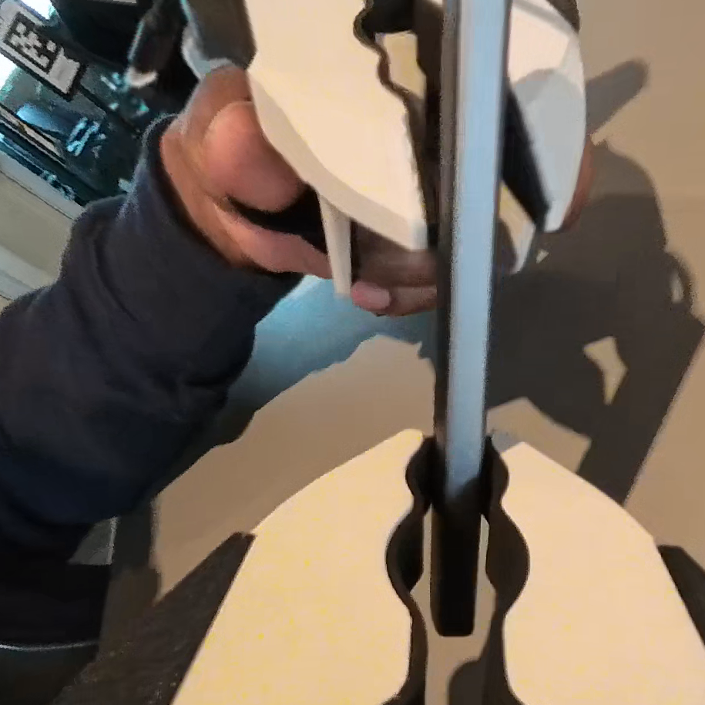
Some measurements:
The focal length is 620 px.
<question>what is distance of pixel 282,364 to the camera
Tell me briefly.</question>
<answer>Along the camera's viewing axis, pixel 282,364 is 363 mm out.</answer>
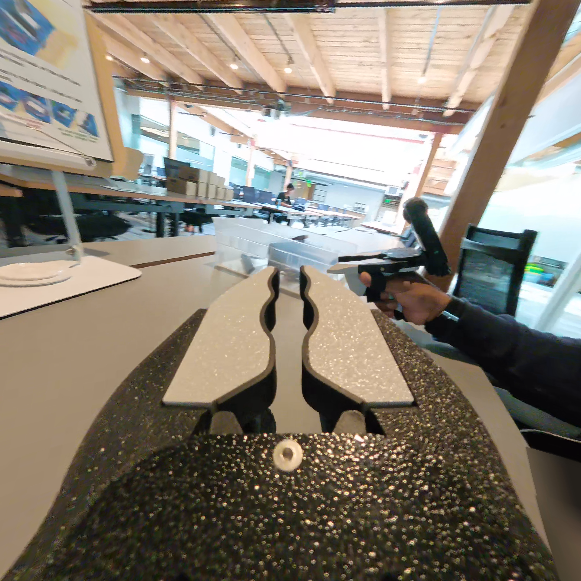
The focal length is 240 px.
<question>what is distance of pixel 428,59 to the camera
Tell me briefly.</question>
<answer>Along the camera's viewing axis, pixel 428,59 is 3865 mm out.</answer>
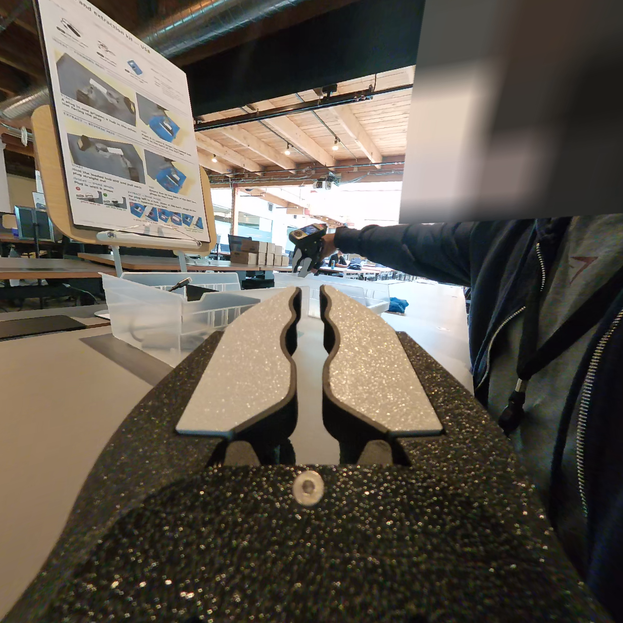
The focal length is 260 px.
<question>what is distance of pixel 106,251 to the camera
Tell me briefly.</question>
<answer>Along the camera's viewing axis, pixel 106,251 is 2381 mm out.</answer>
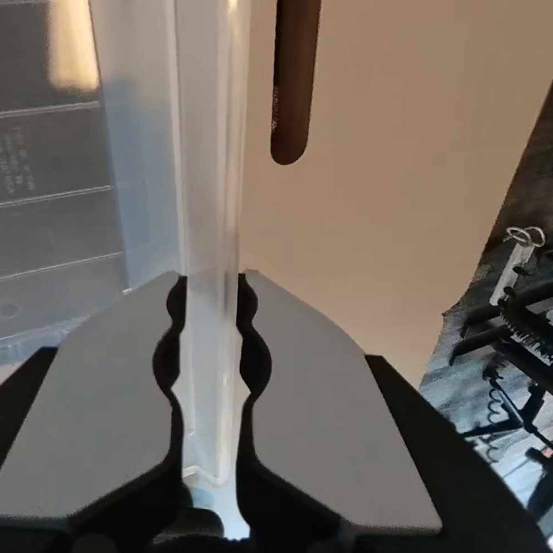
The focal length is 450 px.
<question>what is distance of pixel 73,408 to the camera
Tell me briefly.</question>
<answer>Along the camera's viewing axis, pixel 73,408 is 74 mm out.</answer>
